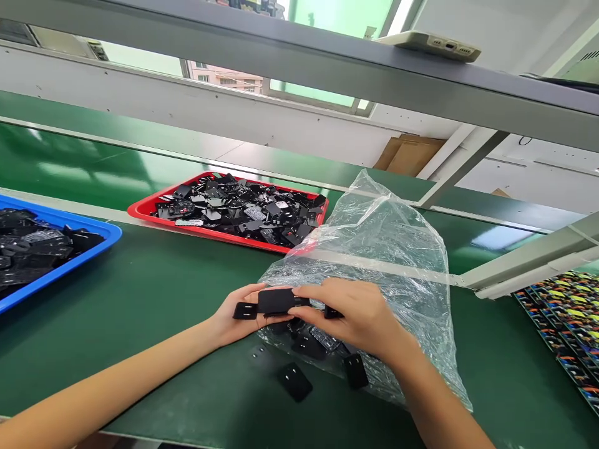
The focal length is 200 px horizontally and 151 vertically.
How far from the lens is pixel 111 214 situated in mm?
475

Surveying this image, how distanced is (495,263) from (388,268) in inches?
9.65

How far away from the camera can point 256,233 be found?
1.493 ft

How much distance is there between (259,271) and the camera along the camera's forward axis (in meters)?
0.467

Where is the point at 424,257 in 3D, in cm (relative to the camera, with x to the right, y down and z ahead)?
(34.9, 12.4, 55.2)

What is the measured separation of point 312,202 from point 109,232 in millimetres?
484

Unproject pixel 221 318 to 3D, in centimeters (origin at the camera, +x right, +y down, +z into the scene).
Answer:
(-11.0, 17.6, 29.0)

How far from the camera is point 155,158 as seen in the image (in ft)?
8.619

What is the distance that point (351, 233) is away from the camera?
0.449 meters

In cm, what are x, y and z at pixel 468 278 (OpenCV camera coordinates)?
(42.9, 18.1, 49.9)

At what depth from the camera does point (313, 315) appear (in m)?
0.189

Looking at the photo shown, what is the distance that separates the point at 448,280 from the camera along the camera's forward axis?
0.495 m

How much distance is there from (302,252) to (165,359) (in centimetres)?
29.2

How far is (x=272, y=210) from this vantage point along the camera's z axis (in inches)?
20.30

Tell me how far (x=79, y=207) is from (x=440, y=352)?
2.703ft

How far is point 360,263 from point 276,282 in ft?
0.715

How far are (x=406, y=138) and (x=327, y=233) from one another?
6.788 feet

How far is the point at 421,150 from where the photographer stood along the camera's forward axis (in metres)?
1.756
